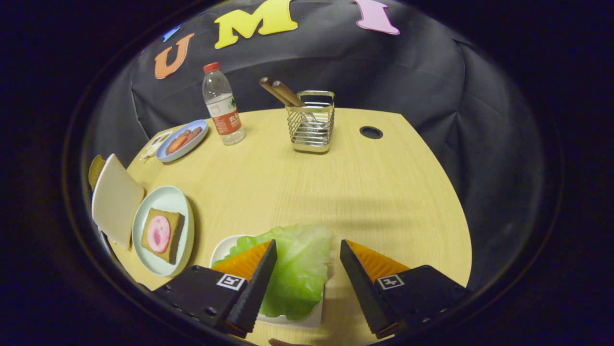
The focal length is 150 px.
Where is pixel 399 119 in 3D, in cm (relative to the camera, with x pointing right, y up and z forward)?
(26.9, 19.7, 38.9)

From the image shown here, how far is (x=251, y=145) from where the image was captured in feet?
1.093

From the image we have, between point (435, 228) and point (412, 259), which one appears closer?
point (412, 259)

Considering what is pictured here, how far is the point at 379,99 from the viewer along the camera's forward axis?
19.81 inches

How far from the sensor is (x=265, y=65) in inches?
16.19

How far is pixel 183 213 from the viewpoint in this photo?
7.29 inches

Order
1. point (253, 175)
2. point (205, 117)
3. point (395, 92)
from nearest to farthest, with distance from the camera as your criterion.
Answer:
point (253, 175)
point (395, 92)
point (205, 117)

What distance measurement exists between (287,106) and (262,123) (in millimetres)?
225

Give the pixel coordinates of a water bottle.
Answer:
[222, 105]

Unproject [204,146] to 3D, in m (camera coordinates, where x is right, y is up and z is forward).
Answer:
(-0.301, 0.094, 0.348)

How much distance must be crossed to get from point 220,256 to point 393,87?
0.740 m

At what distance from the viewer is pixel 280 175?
265 millimetres

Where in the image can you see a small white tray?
(223, 247)

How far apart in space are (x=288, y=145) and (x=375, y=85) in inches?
18.08

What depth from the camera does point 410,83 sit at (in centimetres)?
39.6

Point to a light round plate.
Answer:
(166, 199)

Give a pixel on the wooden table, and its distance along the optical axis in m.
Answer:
(345, 192), 0.231 m

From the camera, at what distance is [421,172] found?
244mm

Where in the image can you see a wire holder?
(312, 122)

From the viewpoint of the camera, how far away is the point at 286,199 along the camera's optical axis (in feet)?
0.745

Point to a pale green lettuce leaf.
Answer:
(300, 266)

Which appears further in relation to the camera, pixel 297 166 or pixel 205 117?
pixel 205 117

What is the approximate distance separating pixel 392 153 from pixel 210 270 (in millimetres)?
345
